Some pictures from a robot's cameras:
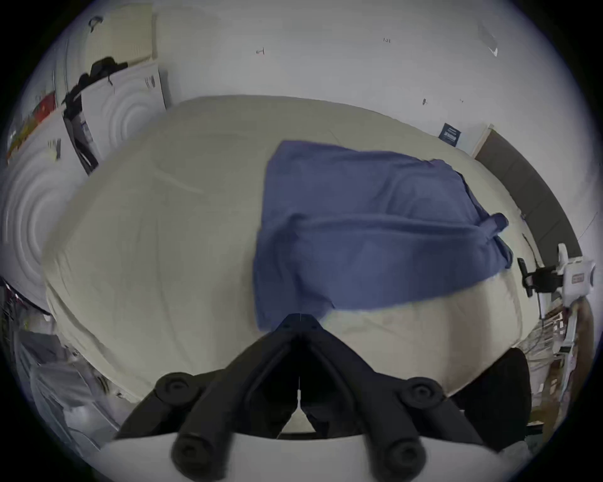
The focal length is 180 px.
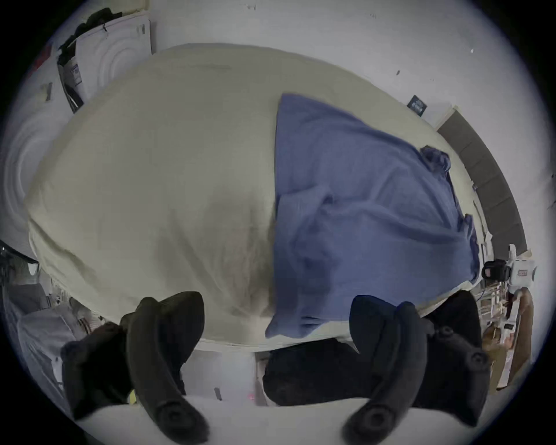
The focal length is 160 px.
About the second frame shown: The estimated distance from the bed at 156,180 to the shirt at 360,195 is 10.5 inches.
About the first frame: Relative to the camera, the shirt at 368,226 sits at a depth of 9.7 inches.
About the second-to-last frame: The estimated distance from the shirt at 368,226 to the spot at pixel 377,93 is 39.4 inches.
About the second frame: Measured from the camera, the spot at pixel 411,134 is 16.3 inches away.
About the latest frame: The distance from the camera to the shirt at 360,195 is 8.5 inches.
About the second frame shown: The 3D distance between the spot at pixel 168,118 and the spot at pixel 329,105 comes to 12.6 inches.
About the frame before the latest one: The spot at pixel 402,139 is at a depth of 21.0 inches.
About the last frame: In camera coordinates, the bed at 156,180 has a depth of 6.1 inches.
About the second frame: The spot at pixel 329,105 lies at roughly 11.5 inches from the camera.
